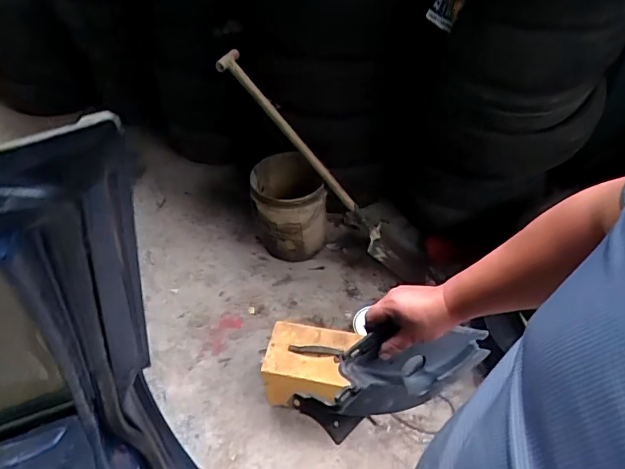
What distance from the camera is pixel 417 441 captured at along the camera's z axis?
1.439 metres

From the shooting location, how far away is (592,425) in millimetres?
250

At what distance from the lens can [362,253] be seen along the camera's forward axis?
81.46 inches

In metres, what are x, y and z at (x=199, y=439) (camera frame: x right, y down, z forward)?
(-0.350, 0.635, 1.489)

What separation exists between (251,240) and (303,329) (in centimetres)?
66.6

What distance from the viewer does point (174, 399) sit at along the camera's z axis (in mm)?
1568

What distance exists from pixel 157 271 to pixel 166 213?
0.850 feet

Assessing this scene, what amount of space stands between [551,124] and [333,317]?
1128mm

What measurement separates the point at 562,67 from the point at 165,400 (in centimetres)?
168.3

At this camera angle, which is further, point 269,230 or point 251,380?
point 269,230

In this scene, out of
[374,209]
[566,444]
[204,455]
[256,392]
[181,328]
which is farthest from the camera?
[374,209]

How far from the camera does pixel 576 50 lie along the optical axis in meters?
1.506

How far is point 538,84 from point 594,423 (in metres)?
1.627

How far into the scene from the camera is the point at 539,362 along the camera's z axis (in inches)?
12.25

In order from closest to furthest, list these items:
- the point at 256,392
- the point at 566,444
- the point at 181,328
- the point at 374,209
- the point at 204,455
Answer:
the point at 566,444
the point at 204,455
the point at 256,392
the point at 181,328
the point at 374,209

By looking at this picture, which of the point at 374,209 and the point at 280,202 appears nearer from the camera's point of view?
the point at 280,202

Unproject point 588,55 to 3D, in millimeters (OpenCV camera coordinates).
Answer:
(875, -569, 1522)

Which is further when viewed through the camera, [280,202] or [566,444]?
[280,202]

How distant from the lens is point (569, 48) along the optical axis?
150.1 centimetres

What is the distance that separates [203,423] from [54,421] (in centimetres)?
107.1

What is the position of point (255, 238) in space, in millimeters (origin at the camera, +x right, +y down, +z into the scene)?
(-244, 17, 2055)

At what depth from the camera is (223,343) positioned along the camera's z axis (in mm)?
1747

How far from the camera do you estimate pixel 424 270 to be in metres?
2.015
